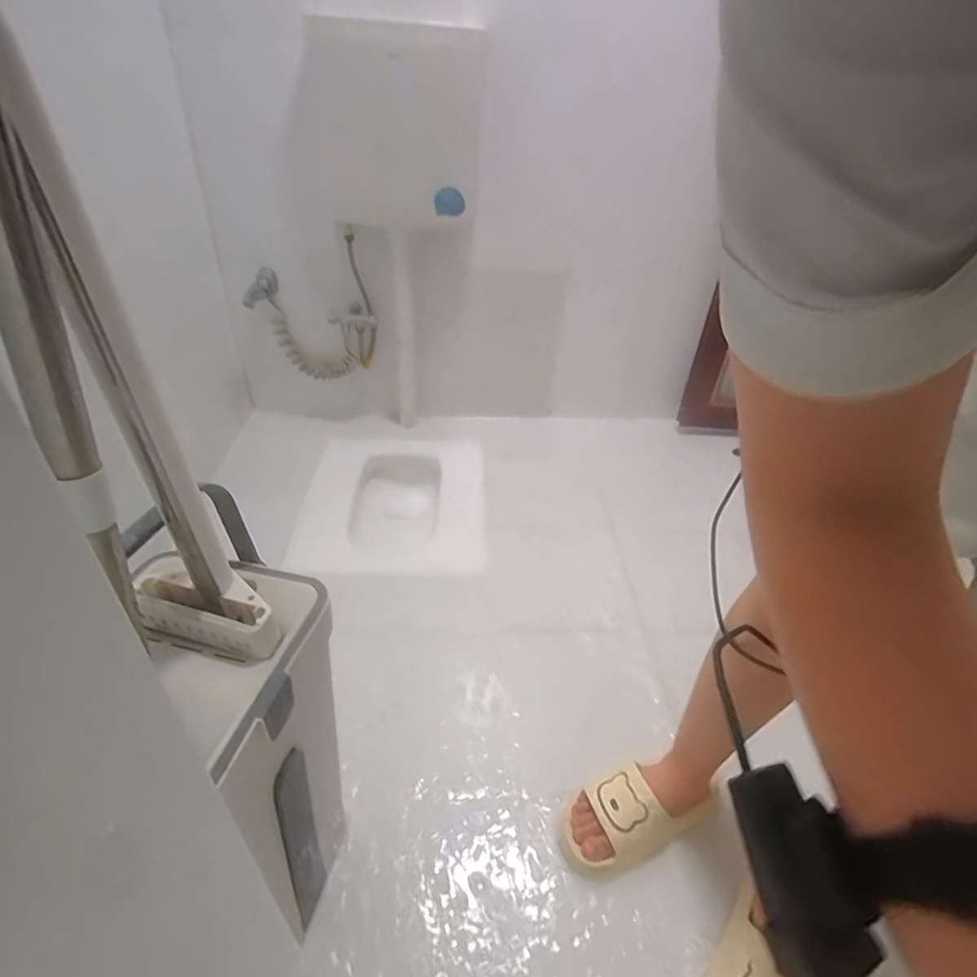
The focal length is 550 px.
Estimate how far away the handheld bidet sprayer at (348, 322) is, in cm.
136.0
